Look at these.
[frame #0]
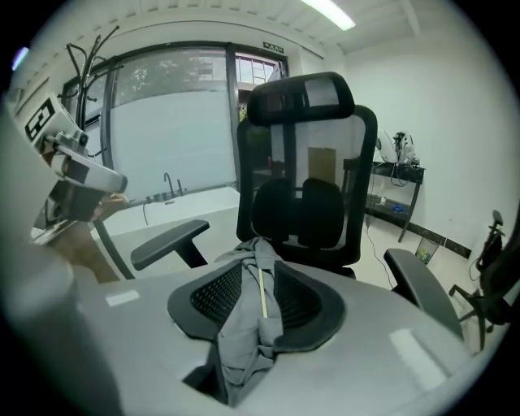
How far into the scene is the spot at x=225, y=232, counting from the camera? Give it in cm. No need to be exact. 86 cm
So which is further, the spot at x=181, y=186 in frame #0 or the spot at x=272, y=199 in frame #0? the spot at x=181, y=186 in frame #0
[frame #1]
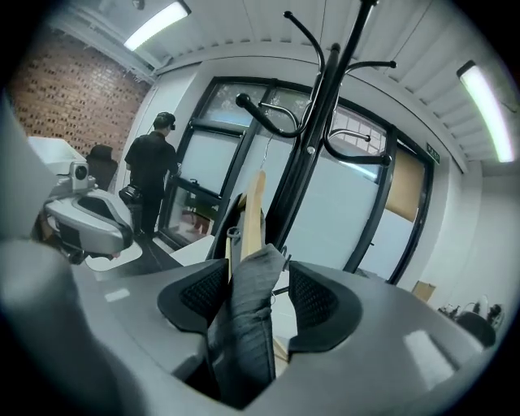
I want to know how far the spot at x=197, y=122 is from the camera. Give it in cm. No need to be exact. 138 cm
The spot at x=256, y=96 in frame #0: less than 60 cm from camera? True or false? true
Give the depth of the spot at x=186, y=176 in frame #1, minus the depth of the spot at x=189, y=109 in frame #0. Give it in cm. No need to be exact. 38 cm
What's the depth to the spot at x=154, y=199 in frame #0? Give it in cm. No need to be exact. 117 cm
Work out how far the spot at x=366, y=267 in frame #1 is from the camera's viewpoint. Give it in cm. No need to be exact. 111 cm
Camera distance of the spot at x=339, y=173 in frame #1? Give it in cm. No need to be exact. 117 cm
